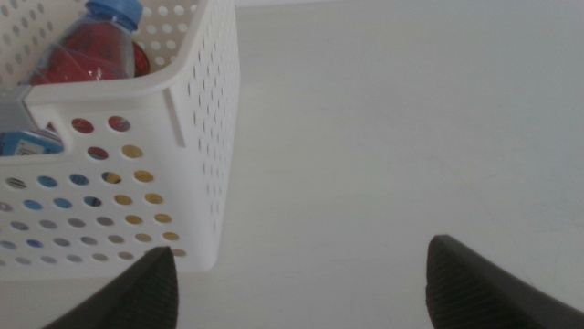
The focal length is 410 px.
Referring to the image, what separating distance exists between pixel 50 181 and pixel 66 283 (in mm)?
92

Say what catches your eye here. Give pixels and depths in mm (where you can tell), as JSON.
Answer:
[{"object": "water bottle", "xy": [96, 46]}, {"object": "dustbin", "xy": [205, 100], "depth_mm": 231}]

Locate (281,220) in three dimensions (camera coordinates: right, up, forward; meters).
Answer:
(-0.010, -0.036, 0.280)

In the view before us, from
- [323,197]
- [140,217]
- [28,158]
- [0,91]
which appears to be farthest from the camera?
[323,197]

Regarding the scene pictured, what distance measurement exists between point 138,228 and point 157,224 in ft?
0.039

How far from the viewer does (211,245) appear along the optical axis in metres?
0.253

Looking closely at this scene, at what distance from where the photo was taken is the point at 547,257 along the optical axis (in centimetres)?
24.8

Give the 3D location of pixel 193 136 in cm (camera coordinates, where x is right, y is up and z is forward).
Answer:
(-5.0, 1.5, 20.4)

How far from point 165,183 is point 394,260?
0.142 meters

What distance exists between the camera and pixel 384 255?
0.254m

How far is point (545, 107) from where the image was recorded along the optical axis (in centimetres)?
36.4

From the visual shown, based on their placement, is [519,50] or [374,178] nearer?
[374,178]

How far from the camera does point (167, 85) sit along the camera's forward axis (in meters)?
0.165

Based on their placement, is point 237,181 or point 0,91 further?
point 237,181

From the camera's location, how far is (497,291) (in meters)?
0.084

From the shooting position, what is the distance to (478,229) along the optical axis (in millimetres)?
266

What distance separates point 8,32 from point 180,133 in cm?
22.5

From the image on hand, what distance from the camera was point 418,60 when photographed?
437mm
